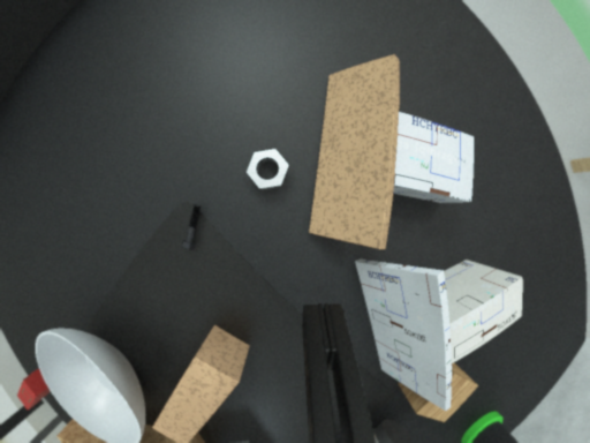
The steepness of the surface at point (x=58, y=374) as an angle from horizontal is 68°.
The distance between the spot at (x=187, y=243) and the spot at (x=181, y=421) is 19 cm.
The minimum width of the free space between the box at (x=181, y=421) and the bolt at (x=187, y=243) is 8 cm.
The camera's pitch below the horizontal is 87°.
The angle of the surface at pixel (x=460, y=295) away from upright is 0°.
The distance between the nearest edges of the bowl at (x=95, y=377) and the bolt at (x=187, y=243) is 15 cm.
